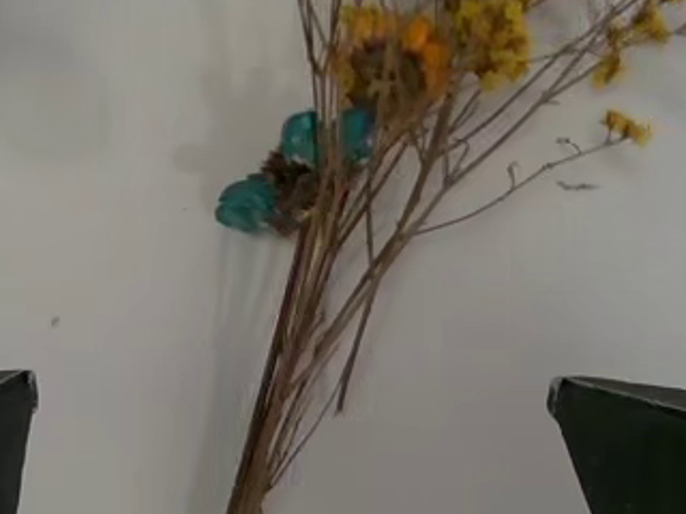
- depth of the surface at (491,206)
(Unit: centimetres)
- about 30.1 cm
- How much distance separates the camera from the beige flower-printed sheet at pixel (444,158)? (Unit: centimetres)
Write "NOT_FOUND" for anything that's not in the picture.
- NOT_FOUND
- Point to a yellow-orange bouquet. Write "NOT_FOUND" for anything that's not in the picture.
- (408,123)
